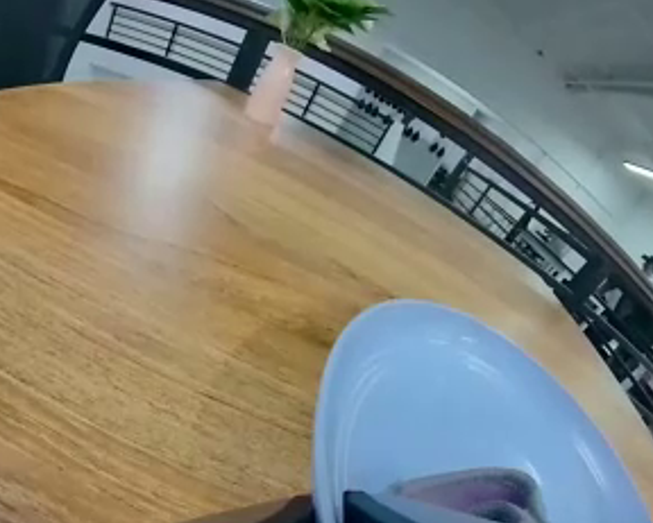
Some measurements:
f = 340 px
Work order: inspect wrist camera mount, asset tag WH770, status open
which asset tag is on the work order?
The asset tag is WH770.
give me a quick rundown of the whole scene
Tilted wide-angle view over a wooden table, with a light blue plate in the foreground and a grey-purple cloth-like item at its lower edge. A pink vase with green leaves stands at the far side. Behind it are dark railings and a white interior.
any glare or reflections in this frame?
Yes, there's a hazy bright reflection on the wood surface toward the upper left.
Find the distance between the point at (85, 494) and the camera.
6.7 cm
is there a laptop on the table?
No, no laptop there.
